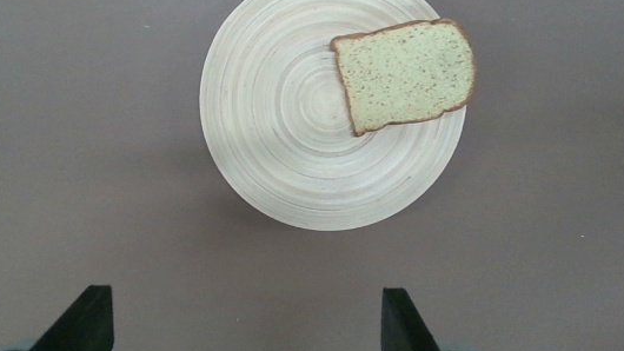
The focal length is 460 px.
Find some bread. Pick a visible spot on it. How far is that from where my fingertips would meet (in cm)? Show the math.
Where the fingertips would meet: at (249, 296), depth ≈ 16.4 cm
Bread: at (409, 72), depth ≈ 49.3 cm
Forward = object depth − fingertip depth = 49.3 − 16.4 = 32.9 cm
Right of the fingertips ≈ 15.2 cm
Down from the fingertips ≈ -11.8 cm
Distance = √(forward² + right² + down²) = √(32.9² + 15.2² + (-11.8)²) = 38.1 cm
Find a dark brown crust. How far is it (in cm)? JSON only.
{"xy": [432, 21], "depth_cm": 47.3}
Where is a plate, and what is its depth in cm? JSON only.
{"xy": [286, 148], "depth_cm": 54.2}
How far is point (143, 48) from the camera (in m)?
0.53
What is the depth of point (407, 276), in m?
0.59
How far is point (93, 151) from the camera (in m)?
0.55
